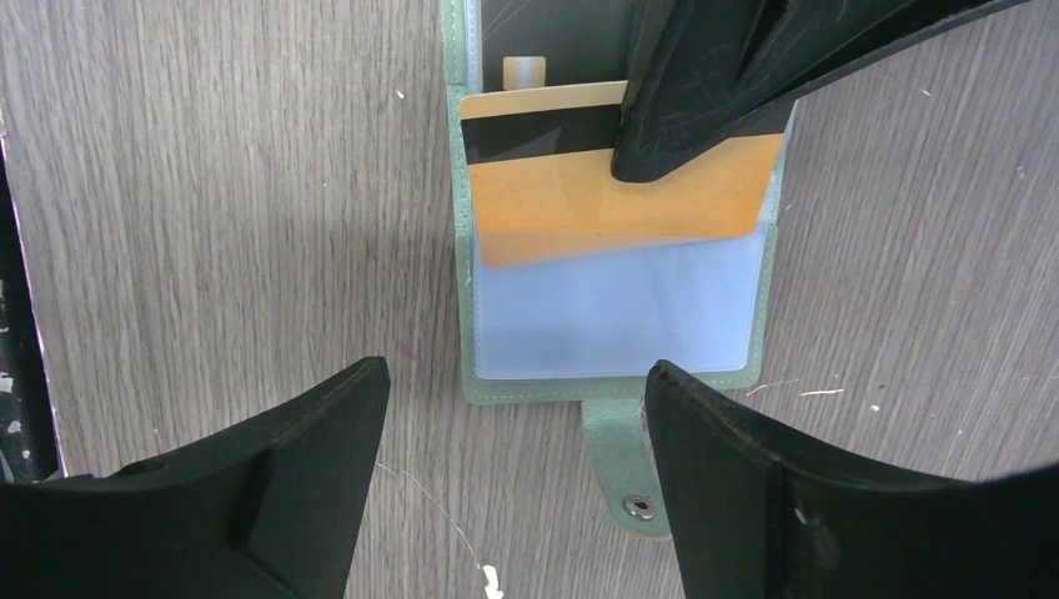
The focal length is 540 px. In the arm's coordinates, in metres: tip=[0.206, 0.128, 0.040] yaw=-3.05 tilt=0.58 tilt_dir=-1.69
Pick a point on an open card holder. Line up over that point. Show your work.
Open card holder: at (538, 389)
Spot straight below the gripper: (502, 340)
Gap right in the picture ≈ 0.012 m
Gap up in the picture ≈ -0.019 m
Picture right, in the arm's axes = (cos(yaw), sin(yaw)) = (cos(-3.05), sin(-3.05)) = (-0.996, -0.091)
Picture up, in the arm's axes = (-sin(yaw), cos(yaw)) = (0.091, -0.996)
Move = gap right × picture right + gap up × picture up = 0.012 × (-0.996, -0.091) + (-0.019) × (0.091, -0.996) = (-0.014, 0.018) m
Goal = tip + move = (0.206, 0.128) + (-0.014, 0.018) = (0.192, 0.146) m
Length of the move = √((-0.014)² + 0.018²) = 0.023 m
Lined up before the move (within 0.02 m)? 0.023 ≥ 0.02, so no
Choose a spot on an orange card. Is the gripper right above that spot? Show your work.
Orange card: at (586, 187)
Spot straight below the gripper: (502, 340)
Gap right in the picture ≈ 0.022 m
Gap up in the picture ≈ 0.048 m
Picture right, in the arm's axes = (cos(yaw), sin(yaw)) = (cos(-3.05), sin(-3.05)) = (-0.996, -0.091)
Picture up, in the arm's axes = (-sin(yaw), cos(yaw)) = (0.091, -0.996)
Move = gap right × picture right + gap up × picture up = 0.022 × (-0.996, -0.091) + 0.048 × (0.091, -0.996) = (-0.018, -0.050) m
Goal = tip + move = (0.206, 0.128) + (-0.018, -0.050) = (0.188, 0.078) m
Length of the move = √((-0.018)² + (-0.050)²) = 0.053 m
Lined up (within 0.02 m)? 0.053 ≥ 0.02, so no
